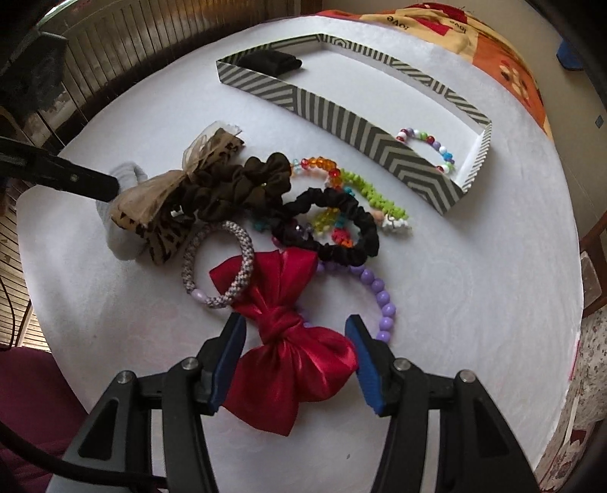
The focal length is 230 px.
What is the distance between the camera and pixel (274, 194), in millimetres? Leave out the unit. 142
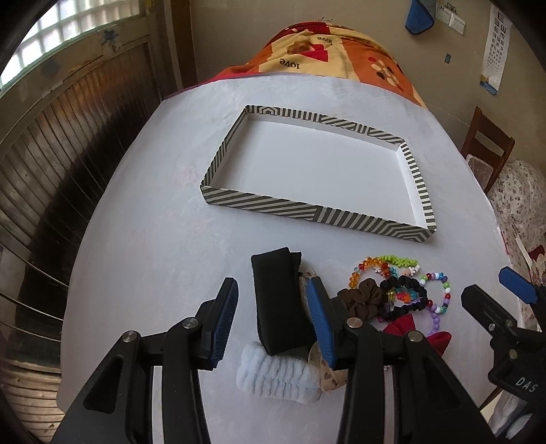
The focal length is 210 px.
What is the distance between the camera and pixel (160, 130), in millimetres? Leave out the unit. 366
